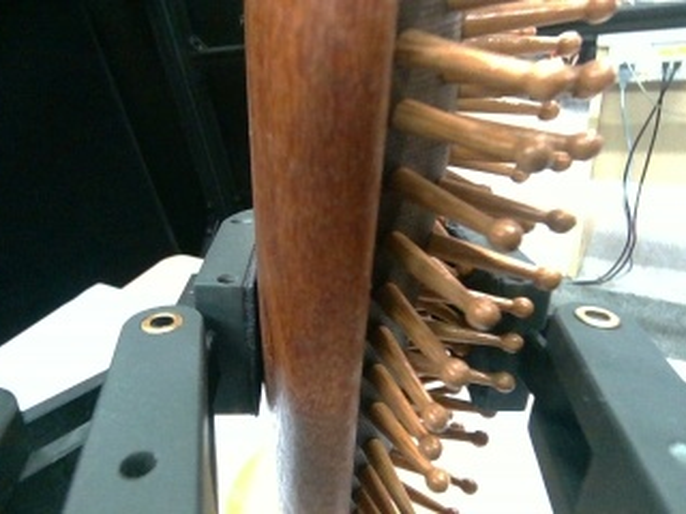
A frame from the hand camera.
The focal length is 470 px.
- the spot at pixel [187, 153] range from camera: 137 cm
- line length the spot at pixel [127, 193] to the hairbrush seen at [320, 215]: 132 cm
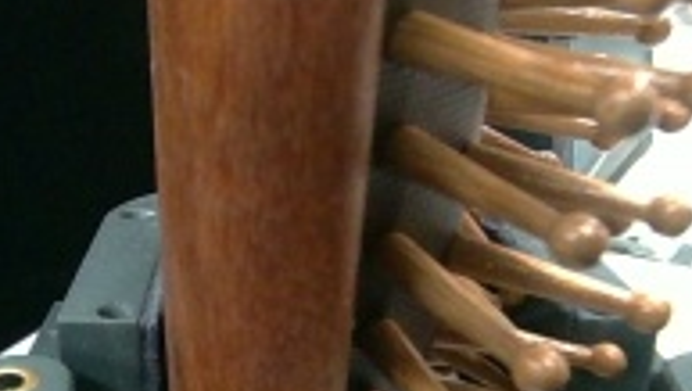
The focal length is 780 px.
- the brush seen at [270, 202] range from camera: 6 cm
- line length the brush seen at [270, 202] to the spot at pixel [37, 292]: 133 cm
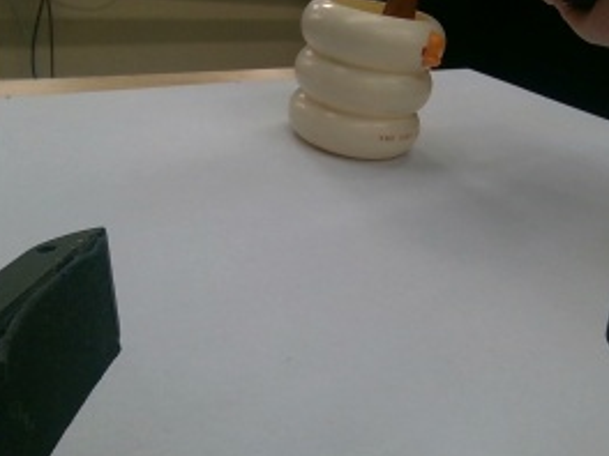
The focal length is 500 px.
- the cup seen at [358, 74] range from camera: 34 cm
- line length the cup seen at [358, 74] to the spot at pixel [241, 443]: 26 cm
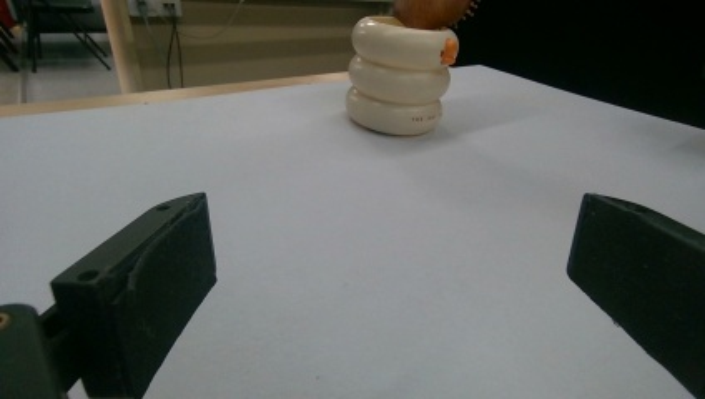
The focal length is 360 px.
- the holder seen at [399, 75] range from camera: 33 cm
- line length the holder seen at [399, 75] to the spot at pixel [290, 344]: 26 cm
